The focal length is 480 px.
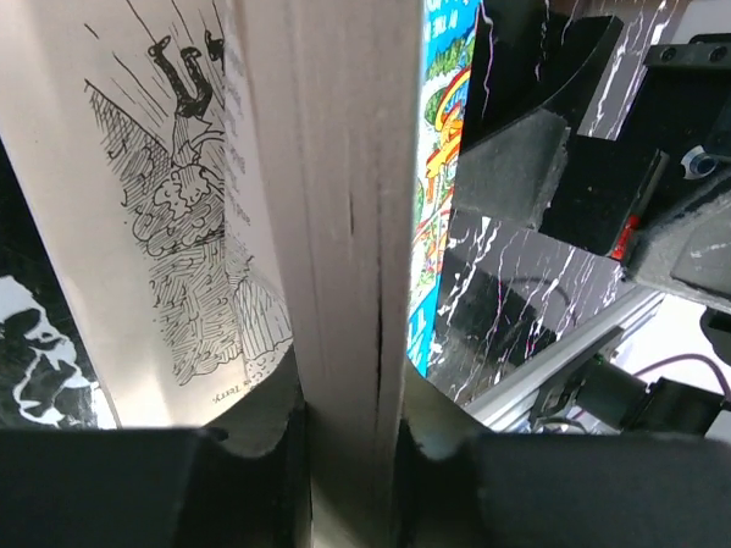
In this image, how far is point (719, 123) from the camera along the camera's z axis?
0.181 m

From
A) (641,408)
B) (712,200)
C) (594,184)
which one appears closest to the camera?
(712,200)

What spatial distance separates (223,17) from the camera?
11.6 centimetres

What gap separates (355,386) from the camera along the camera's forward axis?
3.01 inches

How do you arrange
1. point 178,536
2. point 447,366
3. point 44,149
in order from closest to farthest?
point 178,536 → point 44,149 → point 447,366

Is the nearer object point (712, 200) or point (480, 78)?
point (712, 200)

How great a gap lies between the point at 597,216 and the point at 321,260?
18.8 cm

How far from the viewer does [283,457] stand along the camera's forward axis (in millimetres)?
60

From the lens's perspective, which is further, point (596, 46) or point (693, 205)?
point (596, 46)

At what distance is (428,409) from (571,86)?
0.609 feet

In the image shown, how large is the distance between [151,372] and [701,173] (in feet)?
0.720

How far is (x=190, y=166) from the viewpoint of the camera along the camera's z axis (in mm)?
129

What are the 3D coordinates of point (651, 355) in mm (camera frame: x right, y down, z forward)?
(473, 136, 786)

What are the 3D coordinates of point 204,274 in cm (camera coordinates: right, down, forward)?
(-5.0, 0.0, 14.6)

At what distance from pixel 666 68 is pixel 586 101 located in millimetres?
33

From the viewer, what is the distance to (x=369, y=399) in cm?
7.7

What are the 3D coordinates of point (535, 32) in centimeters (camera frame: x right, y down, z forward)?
(7.5, -10.6, 21.0)

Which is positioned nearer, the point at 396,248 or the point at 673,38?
the point at 396,248

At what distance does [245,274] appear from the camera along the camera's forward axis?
14.3cm

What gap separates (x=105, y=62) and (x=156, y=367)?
0.090 metres

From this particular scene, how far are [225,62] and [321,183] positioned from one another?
7.6 cm

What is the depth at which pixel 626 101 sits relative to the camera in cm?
31.2

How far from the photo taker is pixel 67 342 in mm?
126
